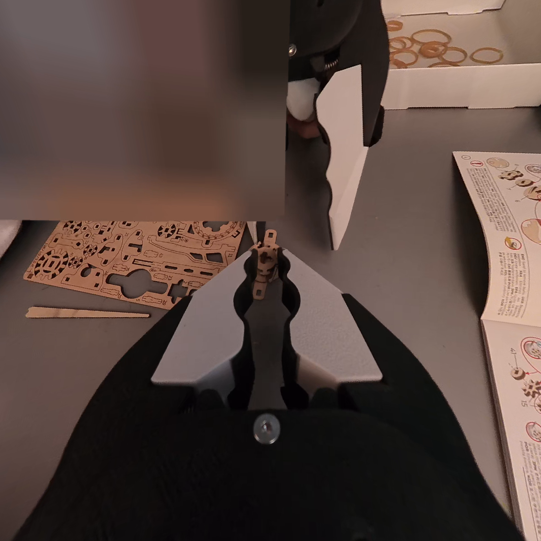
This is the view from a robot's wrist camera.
Question: Estimate the real-world distance between the point at [441, 114] and the point at [288, 290]. Spell it out.
Answer: twenty-five centimetres

Question: The point at [298, 250]: more than 40 centimetres from the lens or not?
Answer: no

Question: Would you say the point at [241, 335] sits under 12 centimetres away from the camera?
Answer: yes

Question: Depth reading at the point at [441, 114]? Spell it out.
Answer: twenty-two centimetres

Question: How far away does the point at [46, 464] sit from the point where this was shot? Spell it out.
Answer: fourteen centimetres

Question: Which of the point at [474, 230] or the point at [455, 88] is the shorter distance from the camera?
Answer: the point at [474, 230]

Question: From this vantage point, how far off is the point at [288, 290]? Spell it out.
Answer: ten centimetres

